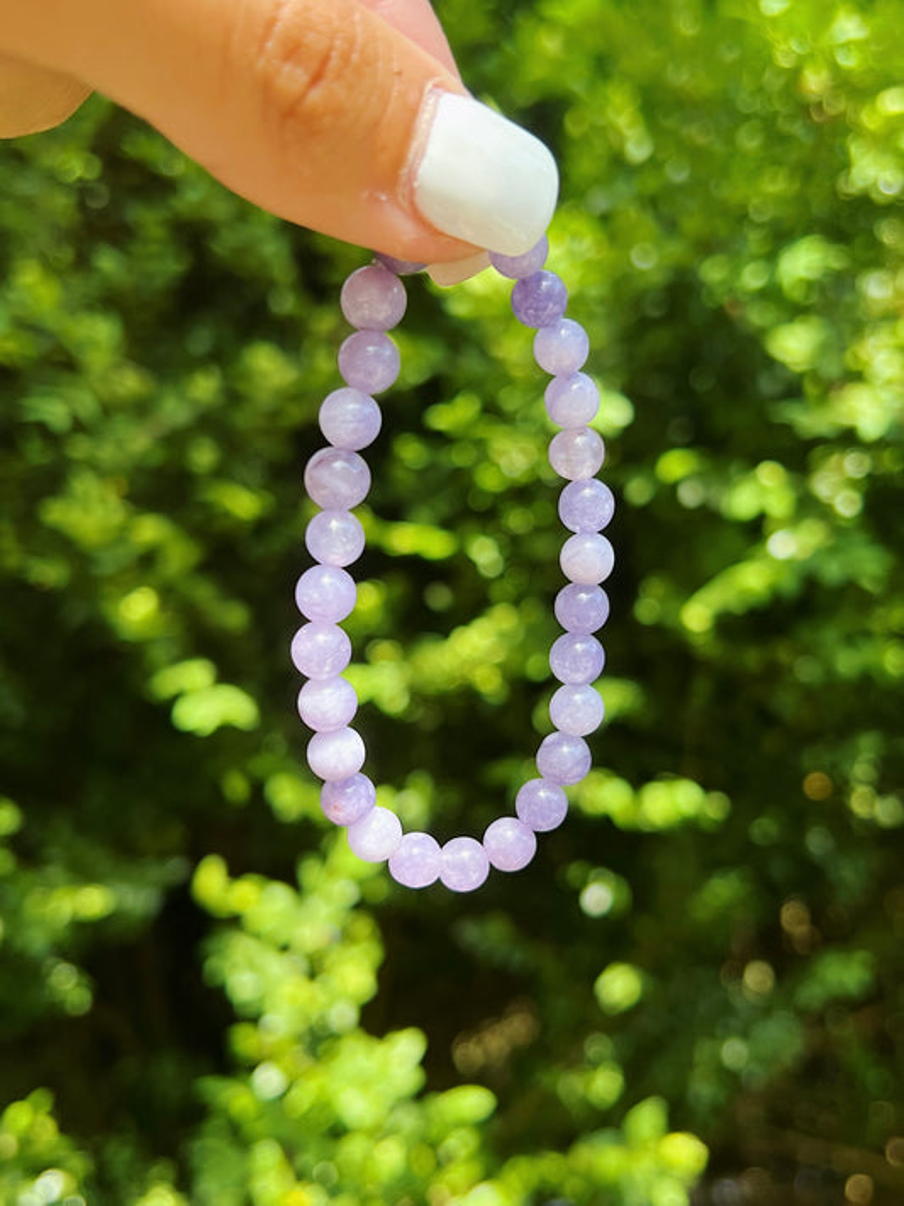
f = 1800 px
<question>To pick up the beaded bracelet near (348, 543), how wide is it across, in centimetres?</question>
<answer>~3.4cm</answer>
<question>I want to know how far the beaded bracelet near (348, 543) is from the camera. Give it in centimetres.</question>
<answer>~20.2cm</answer>
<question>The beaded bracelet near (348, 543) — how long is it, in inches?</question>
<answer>~2.8in</answer>
